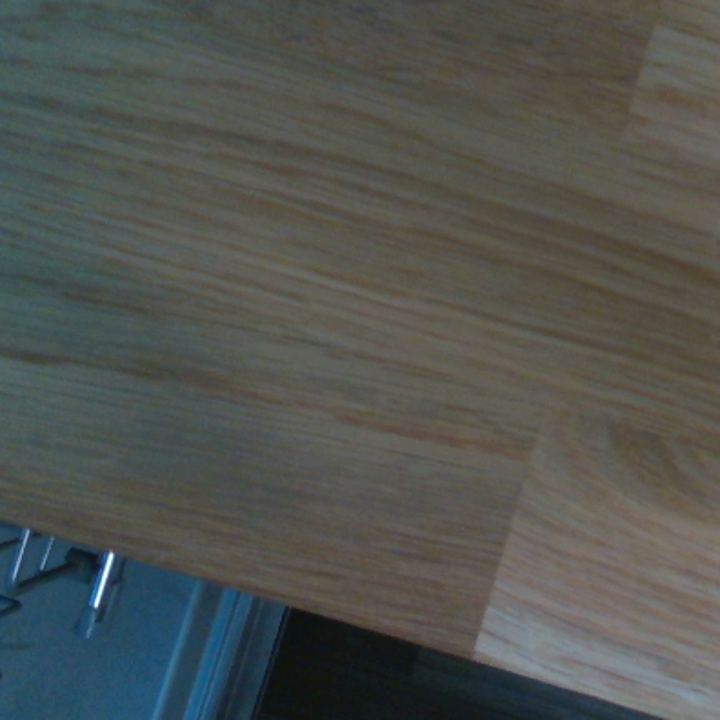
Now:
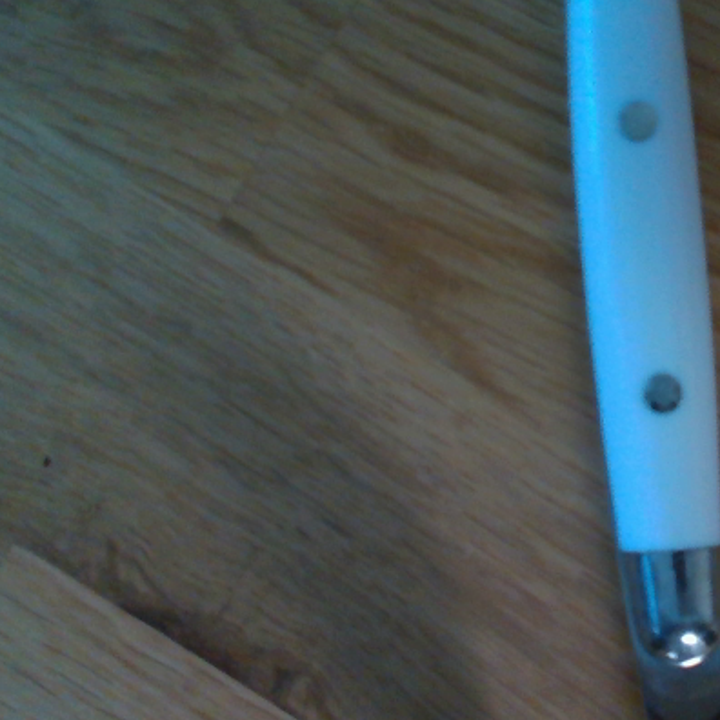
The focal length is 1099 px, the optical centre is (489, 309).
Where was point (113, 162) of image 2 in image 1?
out of view
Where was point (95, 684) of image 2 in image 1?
out of view
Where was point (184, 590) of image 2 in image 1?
out of view
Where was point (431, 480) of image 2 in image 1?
out of view
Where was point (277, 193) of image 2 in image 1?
out of view
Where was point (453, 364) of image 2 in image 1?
out of view
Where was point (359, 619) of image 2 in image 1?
out of view
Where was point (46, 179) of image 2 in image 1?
out of view
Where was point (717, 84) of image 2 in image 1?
out of view
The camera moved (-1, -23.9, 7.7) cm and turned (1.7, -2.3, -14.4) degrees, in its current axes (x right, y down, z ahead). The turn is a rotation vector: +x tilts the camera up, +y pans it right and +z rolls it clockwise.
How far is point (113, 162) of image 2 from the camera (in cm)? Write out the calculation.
In image 1: out of view, so can't triangulate
Depth by eye ~ 15.4 cm
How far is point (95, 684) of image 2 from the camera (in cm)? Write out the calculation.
In image 1: out of view, so can't triangulate
Depth by eye ~ 14.6 cm
